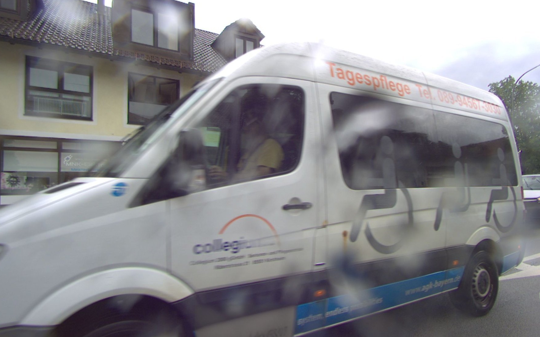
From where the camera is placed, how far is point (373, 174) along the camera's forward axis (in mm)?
2588

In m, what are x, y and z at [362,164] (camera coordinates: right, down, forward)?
(0.74, -0.03, 2.42)

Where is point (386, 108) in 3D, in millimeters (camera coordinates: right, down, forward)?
(1037, -513, 2708)

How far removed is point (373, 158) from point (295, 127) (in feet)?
2.66

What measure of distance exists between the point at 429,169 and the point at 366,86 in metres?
1.03

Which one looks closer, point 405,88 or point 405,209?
point 405,209

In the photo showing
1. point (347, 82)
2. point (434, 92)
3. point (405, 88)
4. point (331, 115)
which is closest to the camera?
point (331, 115)

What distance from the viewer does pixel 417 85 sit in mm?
3079

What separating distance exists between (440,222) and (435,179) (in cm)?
41

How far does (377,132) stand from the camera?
265 cm

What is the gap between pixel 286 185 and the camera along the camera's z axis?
6.89 ft

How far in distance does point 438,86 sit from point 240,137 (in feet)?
8.02

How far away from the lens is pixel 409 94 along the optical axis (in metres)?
3.00

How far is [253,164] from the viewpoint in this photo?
2.07 metres

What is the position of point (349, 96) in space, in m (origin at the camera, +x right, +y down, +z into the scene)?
(0.65, -0.57, 2.50)

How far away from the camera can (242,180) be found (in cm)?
201

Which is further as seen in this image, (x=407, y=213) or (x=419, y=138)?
(x=419, y=138)

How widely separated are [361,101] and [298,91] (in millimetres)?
560

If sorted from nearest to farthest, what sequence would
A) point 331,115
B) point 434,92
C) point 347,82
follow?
1. point 331,115
2. point 347,82
3. point 434,92

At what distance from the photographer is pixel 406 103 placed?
2.95 meters

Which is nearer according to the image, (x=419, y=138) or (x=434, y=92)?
(x=419, y=138)

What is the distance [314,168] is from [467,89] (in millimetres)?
2651

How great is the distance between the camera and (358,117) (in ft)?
8.69
